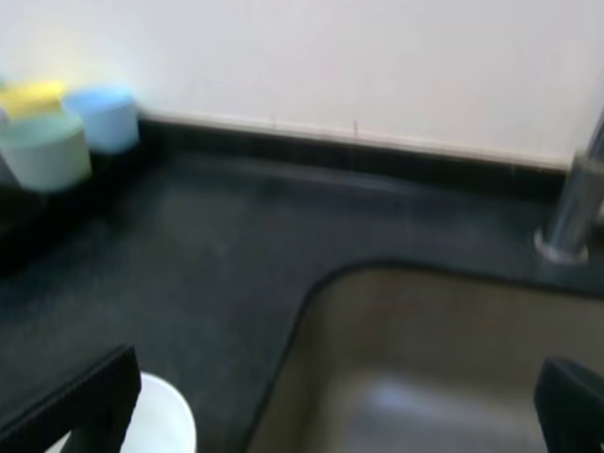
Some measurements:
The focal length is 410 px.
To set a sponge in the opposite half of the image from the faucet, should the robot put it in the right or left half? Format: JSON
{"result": "left"}

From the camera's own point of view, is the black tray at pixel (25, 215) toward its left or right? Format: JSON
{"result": "left"}

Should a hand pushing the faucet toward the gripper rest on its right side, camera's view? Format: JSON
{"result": "yes"}

